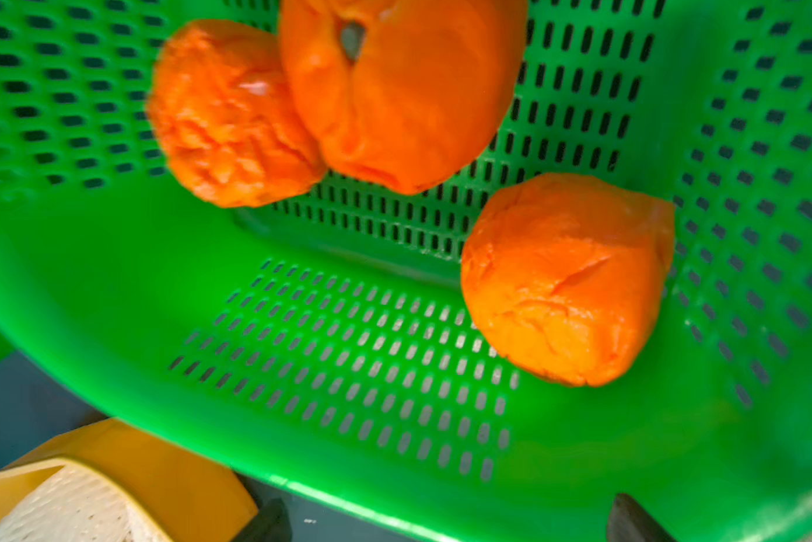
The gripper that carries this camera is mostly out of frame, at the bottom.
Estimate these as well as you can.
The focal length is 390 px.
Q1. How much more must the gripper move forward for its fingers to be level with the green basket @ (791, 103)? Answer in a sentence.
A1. The approach-axis offset between the TCP and the green basket @ (791, 103) is 4.4 centimeters.

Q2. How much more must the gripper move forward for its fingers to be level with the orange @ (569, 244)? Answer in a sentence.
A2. The approach-axis offset between the TCP and the orange @ (569, 244) is 4.4 centimeters.

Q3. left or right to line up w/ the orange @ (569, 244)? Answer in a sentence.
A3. To grasp the orange @ (569, 244), the jaws have to slide right.

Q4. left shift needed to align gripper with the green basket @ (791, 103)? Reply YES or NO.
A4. NO.

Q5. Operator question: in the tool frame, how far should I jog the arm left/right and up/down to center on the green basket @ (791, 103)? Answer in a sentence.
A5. The sideways and vertical offset from the gripper's axis to the green basket @ (791, 103) is 8.5 centimeters to the right and 8.6 centimeters up.

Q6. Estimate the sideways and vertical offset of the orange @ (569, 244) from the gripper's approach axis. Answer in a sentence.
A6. The in-plane displacement from the gripper axis to the orange @ (569, 244) amounts to 3.6 centimeters to the right and 5.2 centimeters up.

